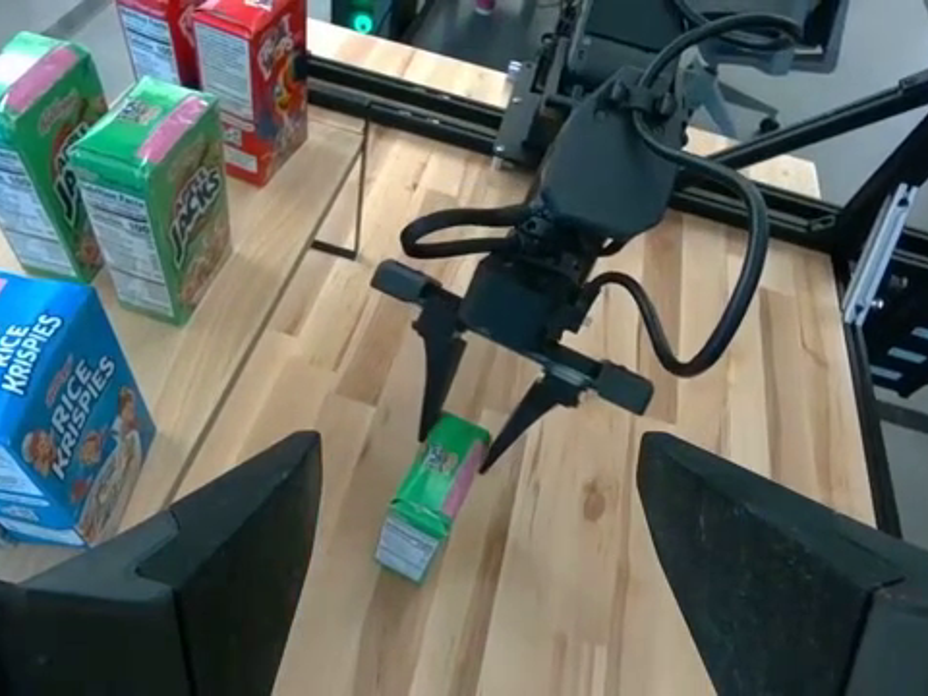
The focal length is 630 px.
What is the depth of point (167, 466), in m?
0.336
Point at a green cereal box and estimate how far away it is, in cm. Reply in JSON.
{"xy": [145, 157], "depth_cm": 29.4}
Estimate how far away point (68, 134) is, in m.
0.342
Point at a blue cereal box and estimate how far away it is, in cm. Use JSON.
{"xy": [22, 416], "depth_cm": 21.7}
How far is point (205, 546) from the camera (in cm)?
6.6
